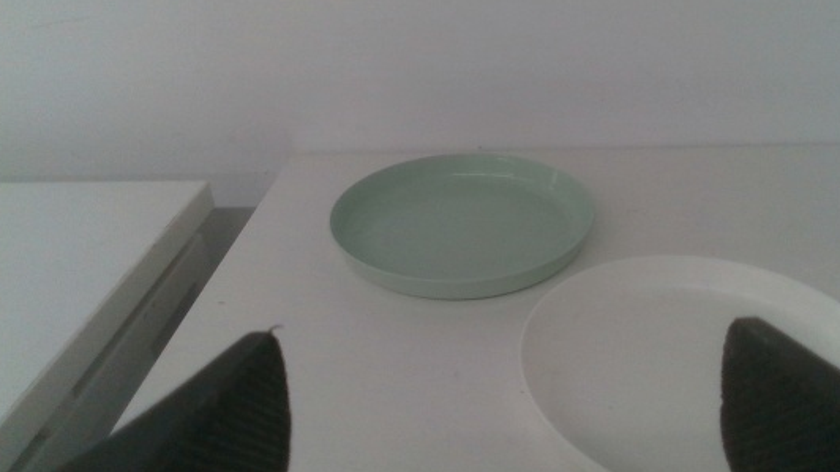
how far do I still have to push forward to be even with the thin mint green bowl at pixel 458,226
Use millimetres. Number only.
390

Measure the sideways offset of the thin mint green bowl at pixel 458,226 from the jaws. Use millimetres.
left: 20

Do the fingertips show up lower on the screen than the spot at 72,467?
no

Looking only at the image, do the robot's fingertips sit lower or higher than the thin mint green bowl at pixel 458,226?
lower

